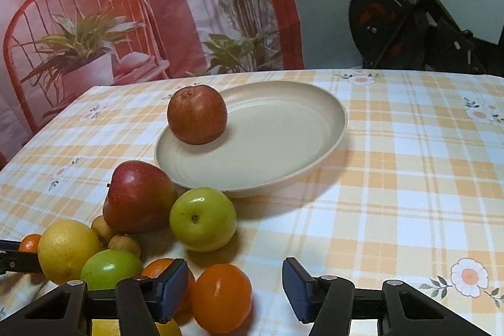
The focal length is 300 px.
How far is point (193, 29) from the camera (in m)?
0.770
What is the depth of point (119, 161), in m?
0.355
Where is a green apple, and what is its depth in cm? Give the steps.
Location: (203, 219)
Opposite edges: (169, 219), (237, 219)
Apparent size = 237 - 169 = 68 px
Real size ≈ 4.8 cm
Distance = focal length × real size / apparent size = 300 × 4.8 / 68 = 21.2 cm
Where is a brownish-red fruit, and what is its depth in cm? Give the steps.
Location: (198, 113)
Opposite edges: (167, 119), (226, 110)
Apparent size = √((226 - 167)² + (119 - 110)²) = 60 px
Real size ≈ 6.4 cm
Distance = focal length × real size / apparent size = 300 × 6.4 / 60 = 32.0 cm
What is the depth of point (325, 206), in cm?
22.9
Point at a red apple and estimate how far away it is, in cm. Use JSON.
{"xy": [139, 196], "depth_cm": 21.3}
